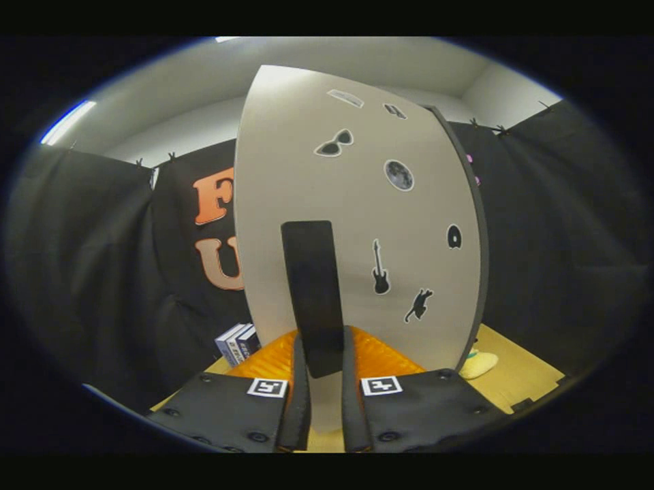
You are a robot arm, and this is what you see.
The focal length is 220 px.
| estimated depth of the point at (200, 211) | 0.884 m |
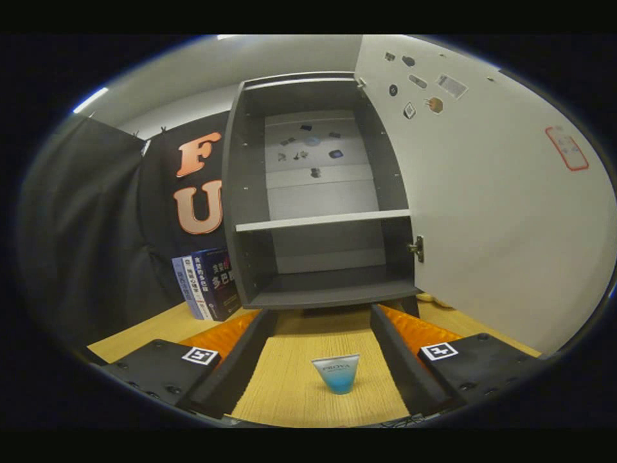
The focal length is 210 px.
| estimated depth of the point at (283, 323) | 0.399 m |
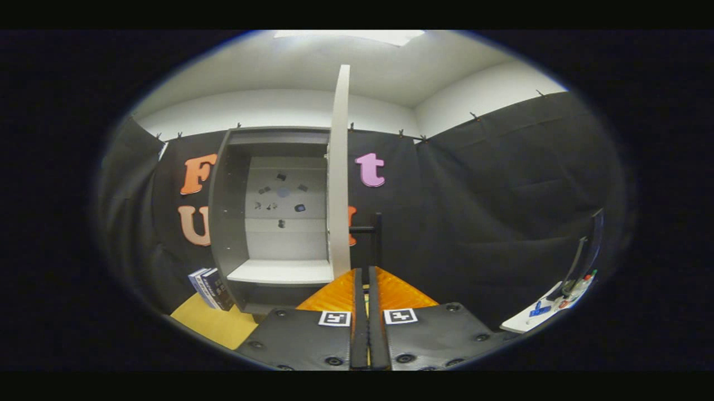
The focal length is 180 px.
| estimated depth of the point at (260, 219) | 0.588 m |
